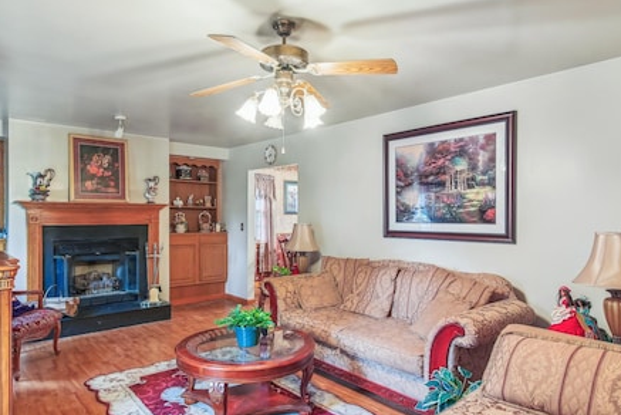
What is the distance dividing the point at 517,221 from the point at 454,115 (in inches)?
40.6

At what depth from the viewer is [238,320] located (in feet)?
8.93

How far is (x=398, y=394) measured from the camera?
9.46ft

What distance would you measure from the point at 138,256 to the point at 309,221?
7.38ft

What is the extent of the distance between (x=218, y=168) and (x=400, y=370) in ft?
14.8

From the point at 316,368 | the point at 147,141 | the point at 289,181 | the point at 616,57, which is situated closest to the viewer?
the point at 616,57

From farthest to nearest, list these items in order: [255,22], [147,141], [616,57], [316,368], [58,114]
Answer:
1. [147,141]
2. [58,114]
3. [316,368]
4. [616,57]
5. [255,22]

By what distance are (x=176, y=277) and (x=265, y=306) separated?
7.22 feet

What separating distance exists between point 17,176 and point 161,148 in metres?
1.65

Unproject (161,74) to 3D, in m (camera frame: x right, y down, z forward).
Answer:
(-1.08, -0.96, 2.92)

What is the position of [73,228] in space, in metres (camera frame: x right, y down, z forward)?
(-2.75, 0.24, 4.66)

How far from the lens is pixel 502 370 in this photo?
198cm

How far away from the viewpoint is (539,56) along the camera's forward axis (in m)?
2.64

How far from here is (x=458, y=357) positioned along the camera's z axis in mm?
2583

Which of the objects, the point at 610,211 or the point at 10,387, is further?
the point at 610,211

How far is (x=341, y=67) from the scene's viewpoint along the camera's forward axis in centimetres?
206

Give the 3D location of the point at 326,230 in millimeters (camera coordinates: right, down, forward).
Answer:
(173, 268, 4658)

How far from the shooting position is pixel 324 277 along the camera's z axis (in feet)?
13.4

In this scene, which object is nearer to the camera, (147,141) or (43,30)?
(43,30)

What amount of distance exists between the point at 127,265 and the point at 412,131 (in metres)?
3.90

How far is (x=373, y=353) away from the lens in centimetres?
295

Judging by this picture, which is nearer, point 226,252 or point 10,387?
point 10,387

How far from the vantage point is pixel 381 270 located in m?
3.78
